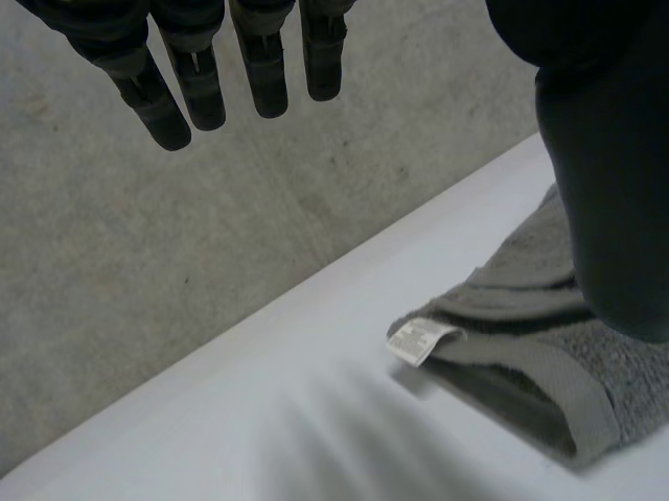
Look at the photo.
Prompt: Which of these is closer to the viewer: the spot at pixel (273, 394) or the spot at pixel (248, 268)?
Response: spot at pixel (273, 394)

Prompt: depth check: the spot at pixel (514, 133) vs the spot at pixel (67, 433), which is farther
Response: spot at pixel (514, 133)

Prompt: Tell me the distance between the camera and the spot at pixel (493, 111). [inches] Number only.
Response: 32.5

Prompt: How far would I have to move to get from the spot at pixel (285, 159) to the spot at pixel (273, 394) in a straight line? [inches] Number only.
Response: 16.6

